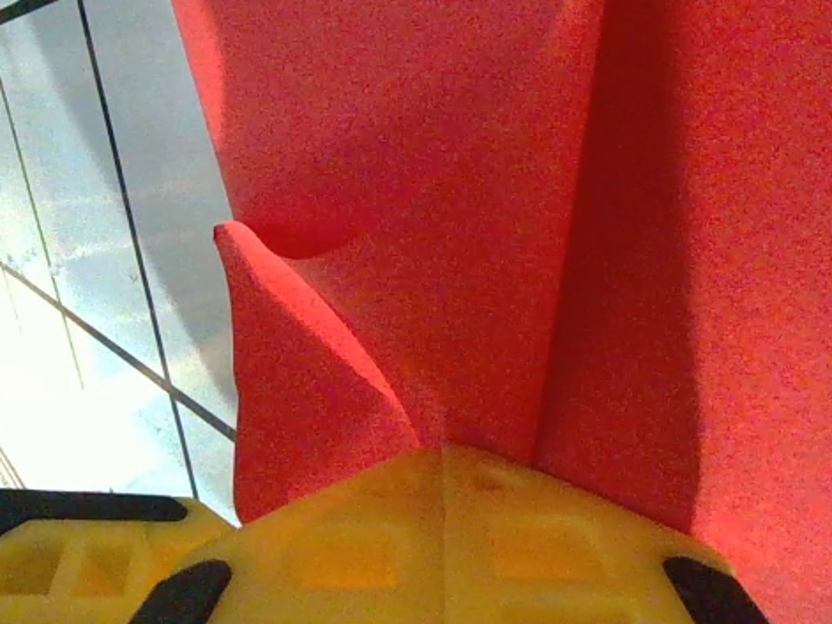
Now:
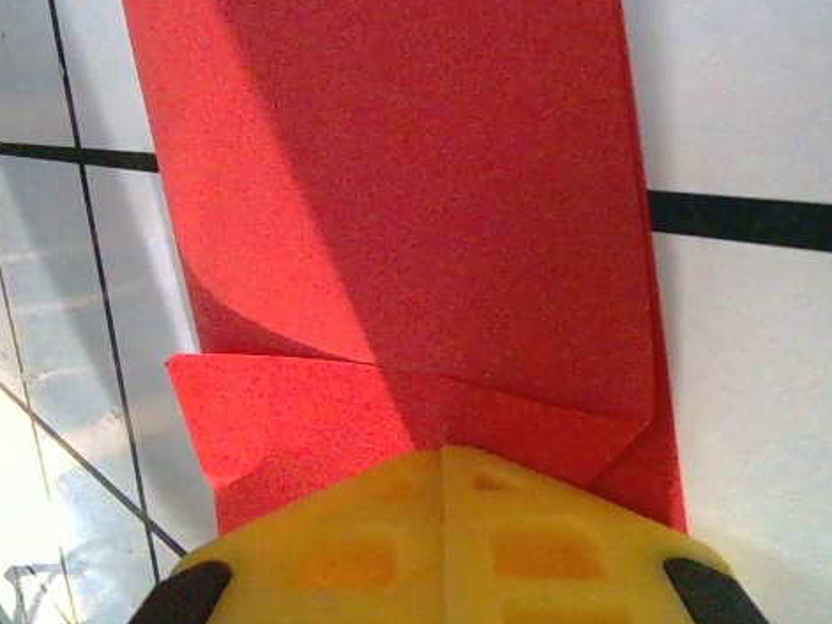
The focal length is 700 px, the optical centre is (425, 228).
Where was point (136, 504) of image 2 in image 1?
[160, 374]
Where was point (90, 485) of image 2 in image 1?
[119, 366]
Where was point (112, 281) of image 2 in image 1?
[118, 120]
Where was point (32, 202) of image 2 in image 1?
[40, 62]
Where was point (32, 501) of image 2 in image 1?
[72, 405]
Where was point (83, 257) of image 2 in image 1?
[90, 103]
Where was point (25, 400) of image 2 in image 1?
[56, 296]
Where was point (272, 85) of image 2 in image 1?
out of view
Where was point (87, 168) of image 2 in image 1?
out of view
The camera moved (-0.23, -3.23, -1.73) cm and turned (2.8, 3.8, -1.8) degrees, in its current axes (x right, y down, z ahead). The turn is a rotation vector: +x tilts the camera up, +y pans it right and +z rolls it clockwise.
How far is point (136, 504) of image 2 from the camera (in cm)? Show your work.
In image 1: (160, 374)
Lens distortion: small
With the camera's turn undone = (160, 374) rotated by (-2.8, -3.8, 1.8) degrees = (97, 405)
Disparity in y = 405 - 504 = -99 px
Pixels from centre = 405 - 228 = 177 px
Depth = (focal length · move down - pixels from centre · move ahead) / disparity = (700 · (-3.23) - 177 · (-1.73)) / (-99) = (-2261 - (-306.21)) / (-99) = -1954.79 / (-99) = 19.7 cm
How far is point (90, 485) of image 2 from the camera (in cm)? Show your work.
In image 1: (119, 366)
Lens distortion: small
With the camera's turn undone = (119, 366) rotated by (-2.8, -3.8, 1.8) degrees = (53, 396)
Disparity in y = 396 - 485 = -89 px
Pixels from centre = 396 - 228 = 168 px
Depth = (focal length · move down - pixels from centre · move ahead) / disparity = (700 · (-3.23) - 168 · (-1.73)) / (-89) = (-2261 - (-290.64)) / (-89) = -1970.36 / (-89) = 22.1 cm
